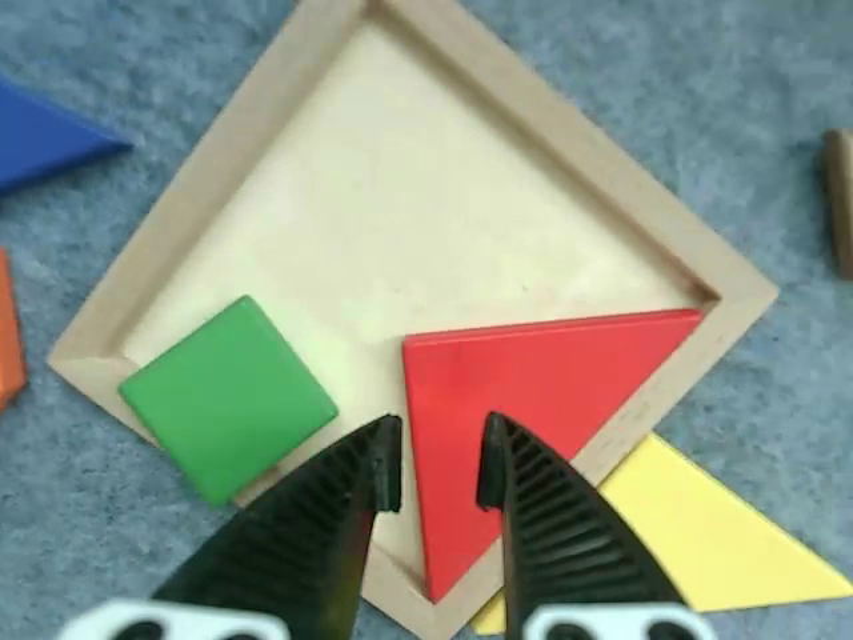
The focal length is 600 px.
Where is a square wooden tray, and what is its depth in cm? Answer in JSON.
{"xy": [201, 180], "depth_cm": 13.4}
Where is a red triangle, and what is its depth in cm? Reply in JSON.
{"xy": [533, 380], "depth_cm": 13.9}
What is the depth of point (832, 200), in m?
0.136
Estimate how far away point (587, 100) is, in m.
0.137
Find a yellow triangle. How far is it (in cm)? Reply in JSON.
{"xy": [693, 527], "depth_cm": 14.5}
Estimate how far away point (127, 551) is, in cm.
15.9
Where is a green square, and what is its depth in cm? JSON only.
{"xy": [229, 395], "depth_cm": 13.7}
